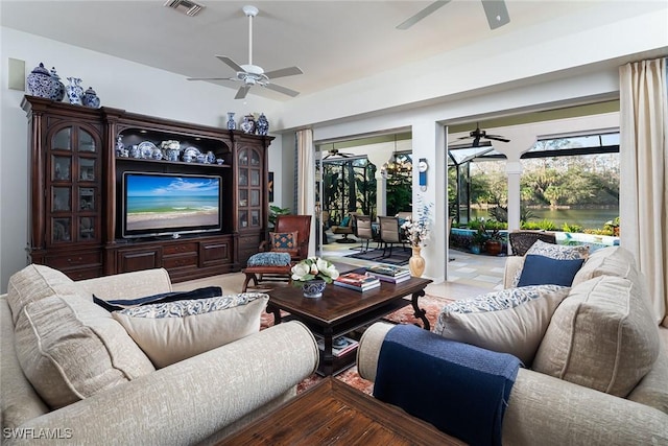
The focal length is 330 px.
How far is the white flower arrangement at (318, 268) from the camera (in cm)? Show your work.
Endpoints: (291, 270), (339, 273)
Physical size ≈ 36.0 cm
Size in pixels = √((339 − 291)² + (273 − 270)²) = 48 px
Depth = focal length × physical size ÷ size in pixels = 330 × 36.0 ÷ 48 = 247.5 cm
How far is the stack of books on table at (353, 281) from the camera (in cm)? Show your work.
Endpoints: (333, 281), (380, 283)
Physical size ≈ 40.2 cm
Size in pixels = √((380 − 333)² + (283 − 281)²) = 47 px
Depth = focal length × physical size ÷ size in pixels = 330 × 40.2 ÷ 47 = 282.3 cm
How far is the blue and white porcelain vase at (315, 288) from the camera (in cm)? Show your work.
Endpoints: (302, 286), (326, 286)
Physical size ≈ 18.1 cm
Size in pixels = 326 − 302 = 24 px
Depth = focal length × physical size ÷ size in pixels = 330 × 18.1 ÷ 24 = 248.9 cm
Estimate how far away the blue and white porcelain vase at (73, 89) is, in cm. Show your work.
Endpoints: (74, 77), (74, 104)
Physical size ≈ 32.0 cm
Size in pixels = 104 − 77 = 27 px
Depth = focal length × physical size ÷ size in pixels = 330 × 32.0 ÷ 27 = 391.1 cm
